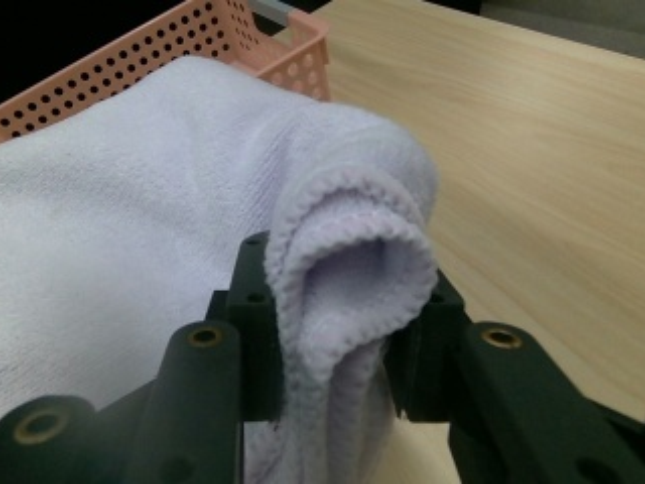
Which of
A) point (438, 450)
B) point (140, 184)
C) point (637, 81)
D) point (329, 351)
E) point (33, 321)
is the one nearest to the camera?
point (329, 351)

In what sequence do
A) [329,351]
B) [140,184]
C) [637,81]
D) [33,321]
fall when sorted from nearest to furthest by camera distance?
[329,351], [33,321], [140,184], [637,81]

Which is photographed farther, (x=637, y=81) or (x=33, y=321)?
(x=637, y=81)

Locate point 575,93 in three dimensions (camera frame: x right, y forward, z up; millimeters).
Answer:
(192, 348, 113)

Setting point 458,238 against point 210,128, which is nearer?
point 210,128

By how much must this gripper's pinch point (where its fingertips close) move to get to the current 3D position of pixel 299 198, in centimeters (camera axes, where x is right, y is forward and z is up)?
(-0.4, -3.5, 1.4)

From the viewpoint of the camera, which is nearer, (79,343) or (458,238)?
(79,343)

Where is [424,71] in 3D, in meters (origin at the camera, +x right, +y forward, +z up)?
(0.093, 0.413, 0.158)

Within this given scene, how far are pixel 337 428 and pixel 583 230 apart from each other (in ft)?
0.81

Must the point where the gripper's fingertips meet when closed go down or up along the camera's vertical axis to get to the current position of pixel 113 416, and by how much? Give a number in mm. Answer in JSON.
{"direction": "down", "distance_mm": 20}

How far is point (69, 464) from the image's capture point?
0.05 m

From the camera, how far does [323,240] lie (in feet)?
0.24

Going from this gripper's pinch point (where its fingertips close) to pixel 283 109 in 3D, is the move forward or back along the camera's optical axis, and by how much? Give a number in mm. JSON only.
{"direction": "forward", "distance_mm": 41}

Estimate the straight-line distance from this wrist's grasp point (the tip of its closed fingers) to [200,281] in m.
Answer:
0.05

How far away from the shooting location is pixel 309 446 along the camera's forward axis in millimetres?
83

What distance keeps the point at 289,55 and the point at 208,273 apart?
0.773 ft

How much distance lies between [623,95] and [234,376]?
0.38m

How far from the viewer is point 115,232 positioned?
0.456 feet

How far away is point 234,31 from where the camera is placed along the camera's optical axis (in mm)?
475

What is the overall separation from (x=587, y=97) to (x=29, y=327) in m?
0.38

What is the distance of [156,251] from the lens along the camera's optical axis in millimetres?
142

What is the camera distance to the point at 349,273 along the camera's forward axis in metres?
0.08

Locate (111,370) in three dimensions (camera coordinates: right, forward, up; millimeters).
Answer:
(-58, 115, -35)

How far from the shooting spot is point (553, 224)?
0.28 metres

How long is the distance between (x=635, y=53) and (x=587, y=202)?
1.33 m

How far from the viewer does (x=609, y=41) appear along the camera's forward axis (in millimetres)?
1359
